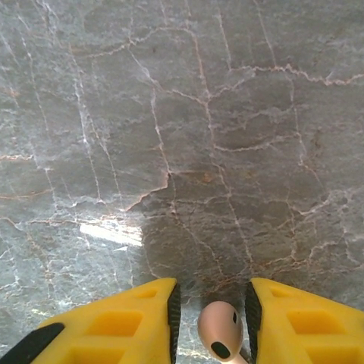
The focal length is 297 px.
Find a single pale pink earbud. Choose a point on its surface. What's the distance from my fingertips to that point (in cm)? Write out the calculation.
Where the fingertips would meet: at (214, 291), depth ~ 9.3 cm
Single pale pink earbud: at (221, 330), depth ~ 8.6 cm
Ahead = object depth - fingertip depth = 8.6 - 9.3 = -0.7 cm
Right of the fingertips ~ 0.2 cm
Down from the fingertips ~ 0.9 cm
Distance = sqrt(ahead**2 + right**2 + down**2) = sqrt((-0.7)**2 + 0.2**2 + 0.9**2) = 1.2 cm
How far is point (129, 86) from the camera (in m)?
0.079
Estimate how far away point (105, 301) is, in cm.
7.3
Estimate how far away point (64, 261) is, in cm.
9.7
